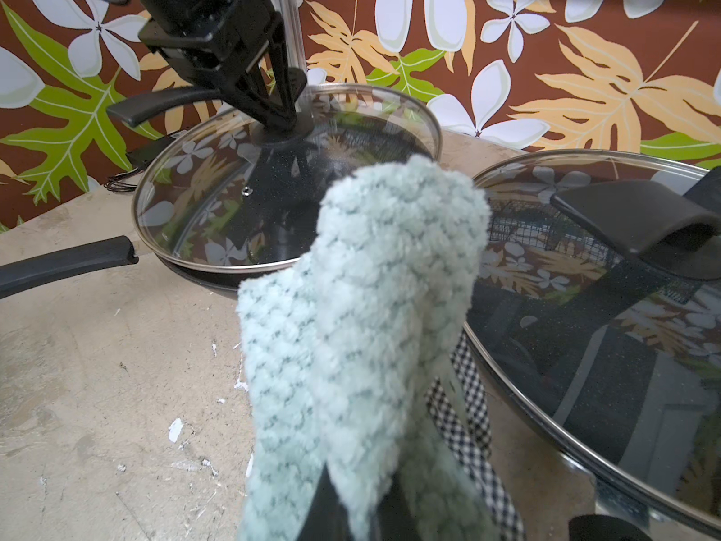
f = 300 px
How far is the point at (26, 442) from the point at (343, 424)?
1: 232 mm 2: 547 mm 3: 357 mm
3
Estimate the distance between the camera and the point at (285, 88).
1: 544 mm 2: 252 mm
2
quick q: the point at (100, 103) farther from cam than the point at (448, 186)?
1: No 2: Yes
2
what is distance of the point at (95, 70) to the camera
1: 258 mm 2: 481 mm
2
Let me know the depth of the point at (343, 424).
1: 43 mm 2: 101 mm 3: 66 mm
3
